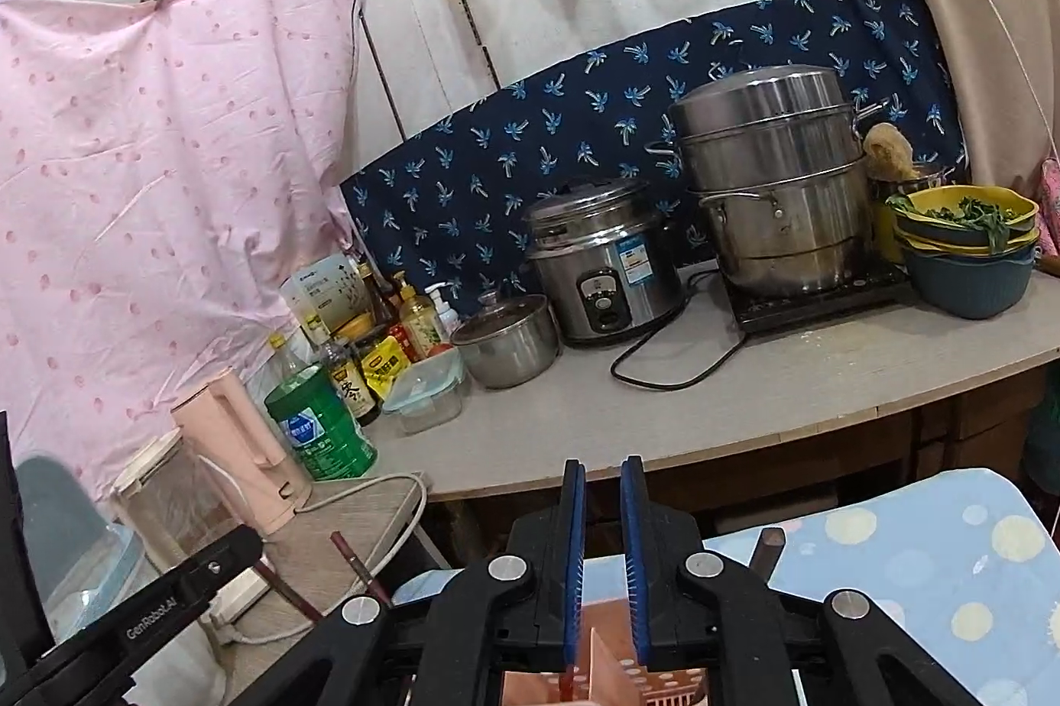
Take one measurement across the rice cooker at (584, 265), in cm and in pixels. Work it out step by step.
Actual span ≈ 22.4 cm
Endpoints: (540, 278), (665, 242)
Span in the image = √((665 - 540)² + (278 - 242)²) = 130 px
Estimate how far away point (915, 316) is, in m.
0.568
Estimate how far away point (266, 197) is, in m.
0.792
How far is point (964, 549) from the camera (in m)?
0.282
